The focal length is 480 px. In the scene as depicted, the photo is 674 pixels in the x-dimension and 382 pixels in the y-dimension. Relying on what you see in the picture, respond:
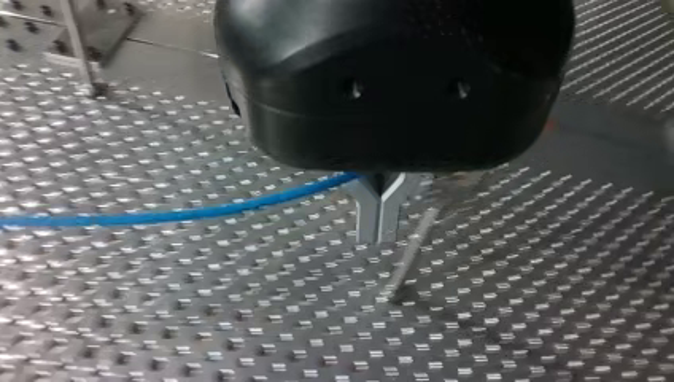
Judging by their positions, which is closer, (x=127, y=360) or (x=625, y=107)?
(x=127, y=360)

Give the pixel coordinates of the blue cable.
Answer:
[183,214]

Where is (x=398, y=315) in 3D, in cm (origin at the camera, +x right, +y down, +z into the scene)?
(3.9, 7.9, 33.5)

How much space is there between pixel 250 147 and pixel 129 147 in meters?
0.095

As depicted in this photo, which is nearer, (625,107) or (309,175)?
(309,175)

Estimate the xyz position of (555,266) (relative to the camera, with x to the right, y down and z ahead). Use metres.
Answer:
(0.169, 0.051, 0.382)

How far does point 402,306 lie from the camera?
0.339 metres

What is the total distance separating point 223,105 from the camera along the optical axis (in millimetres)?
436

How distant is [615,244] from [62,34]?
528 mm

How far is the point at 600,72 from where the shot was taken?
567mm

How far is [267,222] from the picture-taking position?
14.55 inches

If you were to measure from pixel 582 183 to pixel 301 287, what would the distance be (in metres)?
0.283

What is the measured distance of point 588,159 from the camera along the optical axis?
0.468 metres

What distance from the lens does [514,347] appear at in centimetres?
33.5

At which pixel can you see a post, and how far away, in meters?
(412, 253), 0.308 meters

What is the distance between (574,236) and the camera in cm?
40.5

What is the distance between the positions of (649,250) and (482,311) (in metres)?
0.173

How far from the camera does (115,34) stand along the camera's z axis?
468mm

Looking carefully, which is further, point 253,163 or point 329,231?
point 253,163
